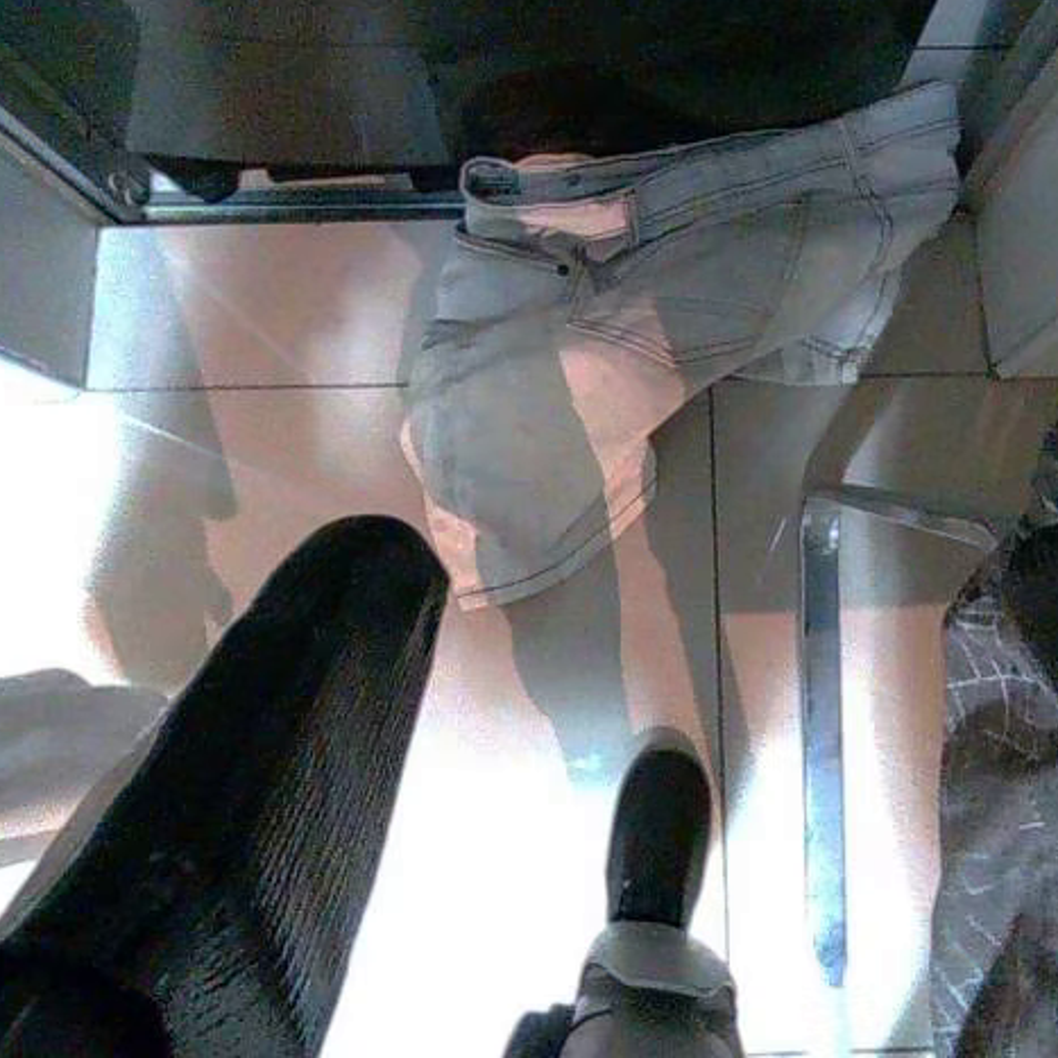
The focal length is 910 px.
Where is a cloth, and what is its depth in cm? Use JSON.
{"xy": [608, 286], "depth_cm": 62.0}
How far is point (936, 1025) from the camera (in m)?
0.309
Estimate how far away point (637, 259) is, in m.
0.629
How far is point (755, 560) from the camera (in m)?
0.654
